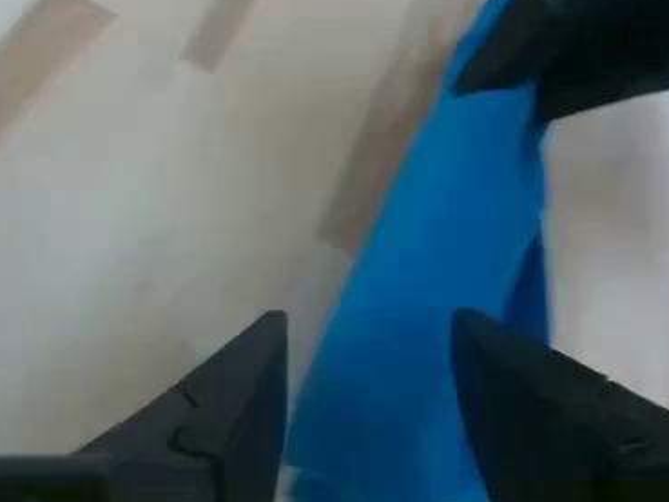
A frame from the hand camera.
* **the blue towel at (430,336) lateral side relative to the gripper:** right
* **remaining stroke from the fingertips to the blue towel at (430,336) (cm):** 2
